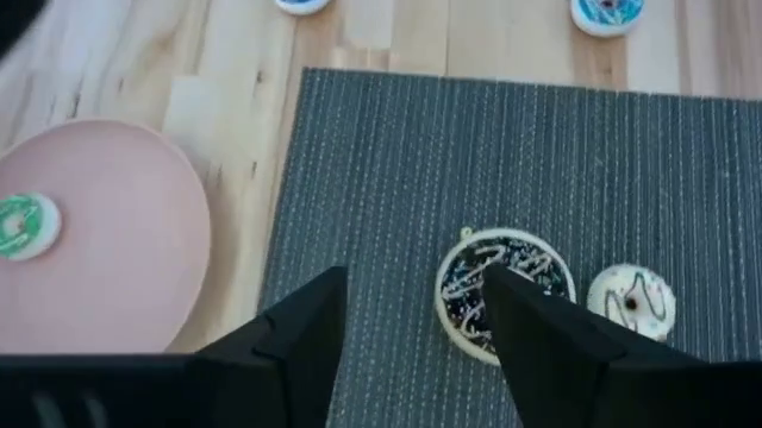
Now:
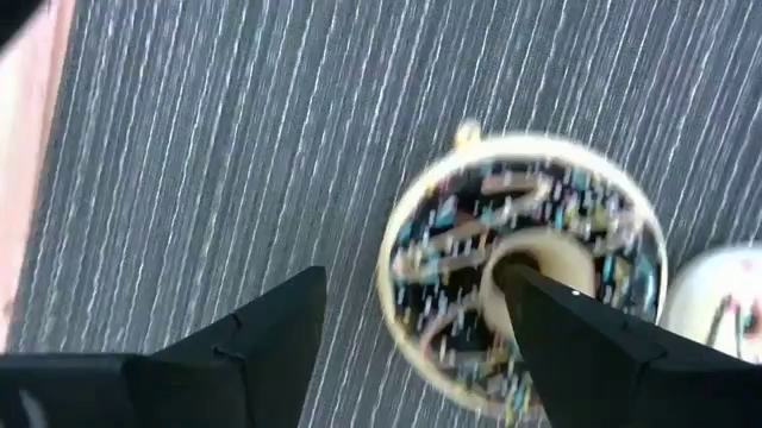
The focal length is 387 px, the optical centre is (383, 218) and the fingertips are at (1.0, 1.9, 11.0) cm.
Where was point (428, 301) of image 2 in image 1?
[461, 307]
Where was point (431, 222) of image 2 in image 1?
[456, 272]
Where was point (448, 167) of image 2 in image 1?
[459, 247]
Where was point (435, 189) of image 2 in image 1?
[455, 258]
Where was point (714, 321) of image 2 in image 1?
[606, 303]
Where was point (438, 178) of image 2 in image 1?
[456, 253]
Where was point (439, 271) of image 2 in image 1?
[463, 292]
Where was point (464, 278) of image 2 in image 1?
[475, 294]
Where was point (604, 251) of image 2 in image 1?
[535, 273]
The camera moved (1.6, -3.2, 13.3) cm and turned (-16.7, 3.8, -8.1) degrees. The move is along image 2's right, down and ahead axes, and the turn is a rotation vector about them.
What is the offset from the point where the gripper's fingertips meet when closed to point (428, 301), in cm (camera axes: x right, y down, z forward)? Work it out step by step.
Same point in image 1: (461, 307)
Lens distortion: small
With the camera's turn undone = (461, 307) rotated by (16.7, -3.8, 8.1) degrees = (428, 201)
Disparity in y = 201 - 301 = -100 px
Pixels from centre = 201 - 218 = -17 px
Depth = (focal length × move down - pixels from centre × move ahead) / disparity = (387 × (-3.2) - (-17) × 13.3) / (-100) = (-1238.4 - (-226.1)) / (-100) = -1012.3 / (-100) = 10.1 cm
Right of the camera = (x - centre x) × depth / focal length = (428 - 383) × 10.1 / 387 = 1.2 cm
Down from the camera = (y - centre y) × depth / focal length = (301 - 218) × 10.1 / 387 = 2.2 cm
Offset = (right, down, depth) - fingertips = (1.2, 2.2, 10.1) - (1.0, 1.9, 11.0) = (0.2, 0.3, -0.9) cm
Would the fingertips close on that exact spot? yes
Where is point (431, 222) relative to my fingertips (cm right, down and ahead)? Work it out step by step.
Same point in image 1: (456, 272)
Lens distortion: small
With the camera's turn undone = (456, 272) rotated by (16.7, -3.8, 8.1) degrees = (429, 167)
Disparity in y = 167 - 222 = -55 px
Pixels from centre = 167 - 218 = -51 px
Depth = (focal length × move down - pixels from centre × move ahead) / disparity = (387 × (-3.2) - (-51) × 13.3) / (-55) = (-1238.4 - (-678.3)) / (-55) = -560.1 / (-55) = 10.2 cm
Right of the camera = (x - centre x) × depth / focal length = (431 - 383) × 10.2 / 387 = 1.3 cm
Down from the camera = (y - centre y) × depth / focal length = (222 - 218) × 10.2 / 387 = 0.1 cm
Offset = (right, down, depth) - fingertips = (1.3, 0.1, 10.2) - (1.0, 1.9, 11.0) = (0.3, -1.8, -0.8) cm
Would the fingertips close on that exact spot? no
